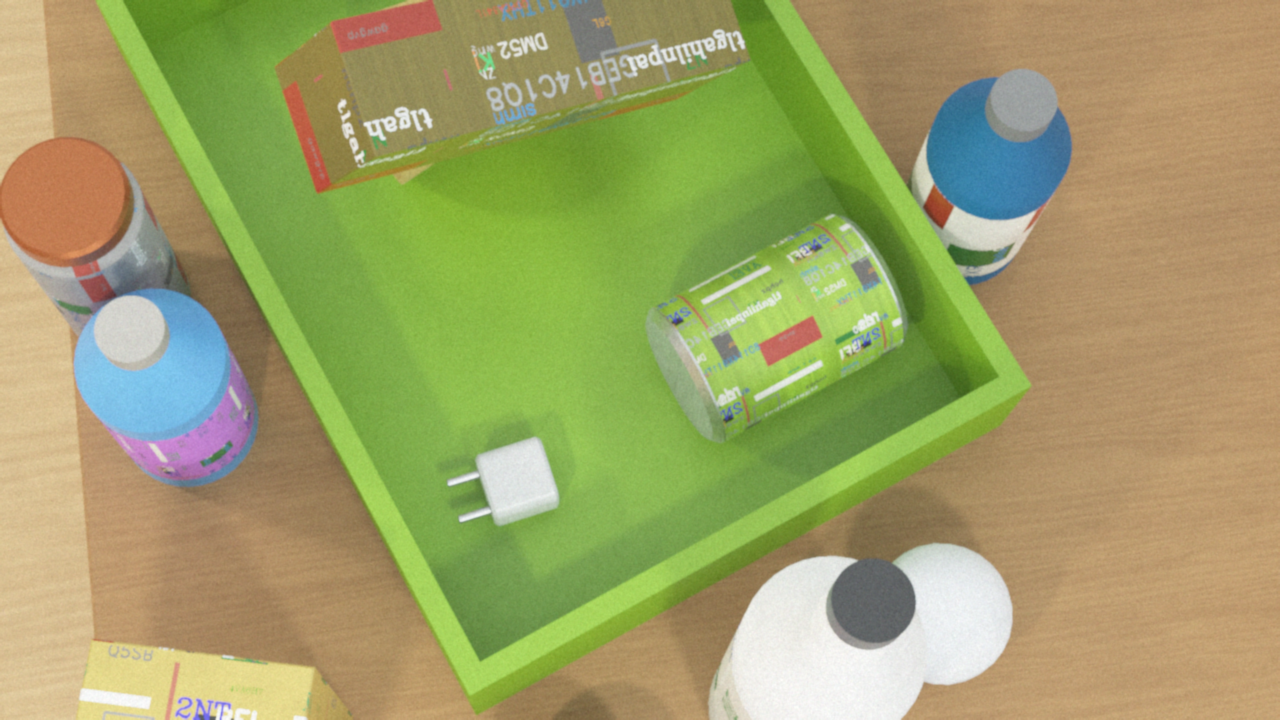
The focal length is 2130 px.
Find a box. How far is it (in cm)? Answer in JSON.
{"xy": [490, 75], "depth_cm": 94.7}
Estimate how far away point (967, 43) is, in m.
1.135
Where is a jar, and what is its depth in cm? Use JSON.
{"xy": [84, 228], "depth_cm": 92.8}
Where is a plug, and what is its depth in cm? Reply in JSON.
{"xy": [512, 482], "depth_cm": 103.0}
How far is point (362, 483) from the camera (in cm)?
98.0
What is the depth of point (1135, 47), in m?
1.138
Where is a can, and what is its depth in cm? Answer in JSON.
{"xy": [777, 327], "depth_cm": 100.7}
